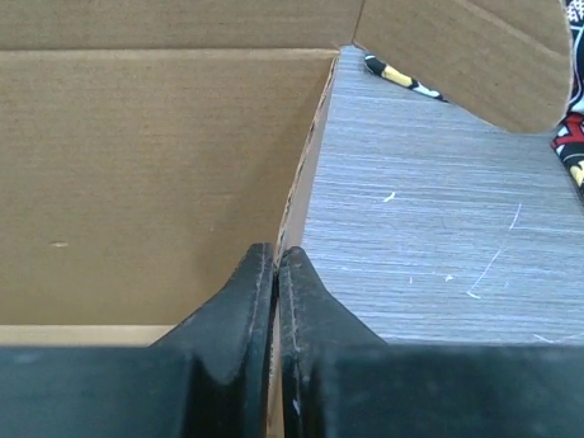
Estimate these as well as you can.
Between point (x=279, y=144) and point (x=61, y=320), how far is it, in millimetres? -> 159 mm
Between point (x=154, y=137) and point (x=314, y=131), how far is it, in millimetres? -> 48 mm
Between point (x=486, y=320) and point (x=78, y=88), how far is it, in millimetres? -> 285 mm
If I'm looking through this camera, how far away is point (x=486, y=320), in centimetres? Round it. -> 35 cm
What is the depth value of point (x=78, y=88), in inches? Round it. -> 6 in
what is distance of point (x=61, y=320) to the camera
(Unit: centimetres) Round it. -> 26 cm
